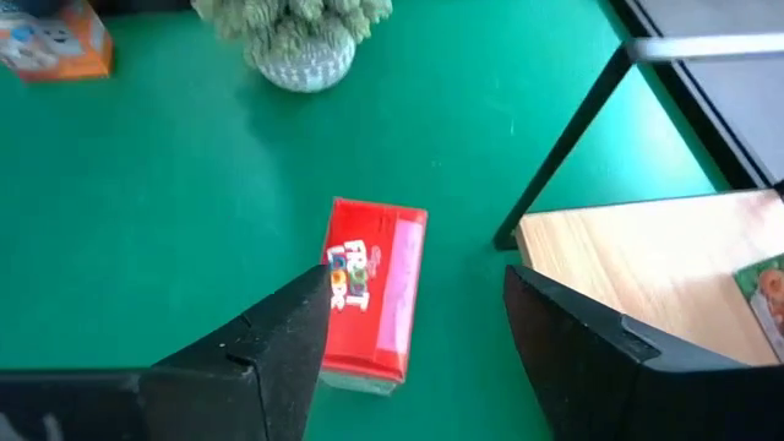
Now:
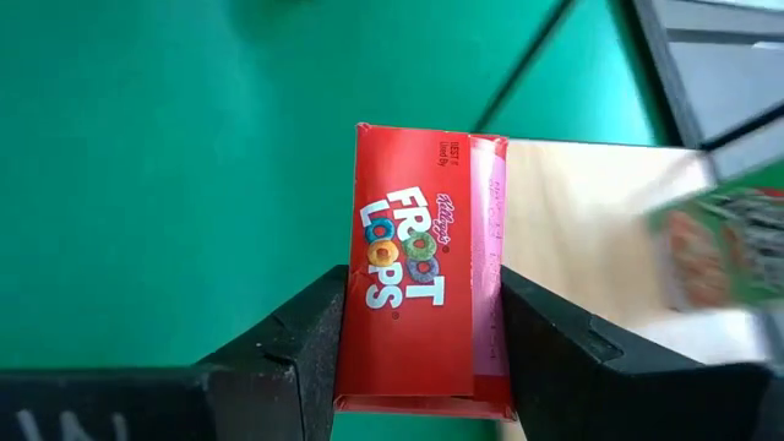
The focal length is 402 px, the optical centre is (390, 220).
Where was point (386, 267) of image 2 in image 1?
moved
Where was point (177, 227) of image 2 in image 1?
hidden
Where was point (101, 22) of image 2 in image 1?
[129, 153]
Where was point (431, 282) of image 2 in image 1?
moved
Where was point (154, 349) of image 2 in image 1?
out of view
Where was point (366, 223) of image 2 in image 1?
moved
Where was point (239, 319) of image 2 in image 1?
out of view
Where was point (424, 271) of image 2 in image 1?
moved
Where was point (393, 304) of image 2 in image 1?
moved
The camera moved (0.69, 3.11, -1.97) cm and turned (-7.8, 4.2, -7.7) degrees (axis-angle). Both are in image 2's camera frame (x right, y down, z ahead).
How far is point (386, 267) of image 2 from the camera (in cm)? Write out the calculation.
Same point in image 1: it moved, so can't triangulate
Estimated depth: about 9.2 cm
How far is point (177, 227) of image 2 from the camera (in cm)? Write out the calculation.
Same point in image 1: hidden, so can't triangulate
Estimated depth: about 27.4 cm
